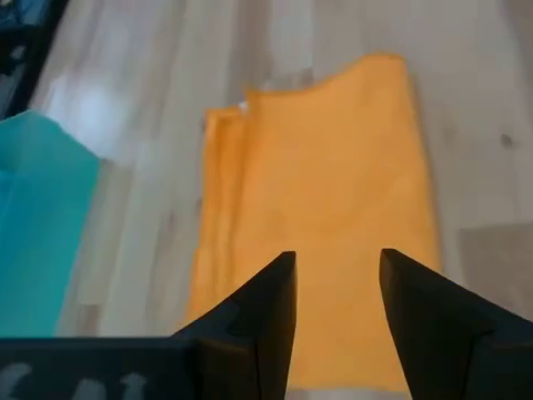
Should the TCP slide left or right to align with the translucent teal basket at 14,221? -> Left
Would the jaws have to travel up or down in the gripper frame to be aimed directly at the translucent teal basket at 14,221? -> Down
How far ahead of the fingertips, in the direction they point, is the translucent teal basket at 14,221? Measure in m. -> 0.152 m
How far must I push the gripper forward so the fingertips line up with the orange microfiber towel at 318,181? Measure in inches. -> 5.4 in
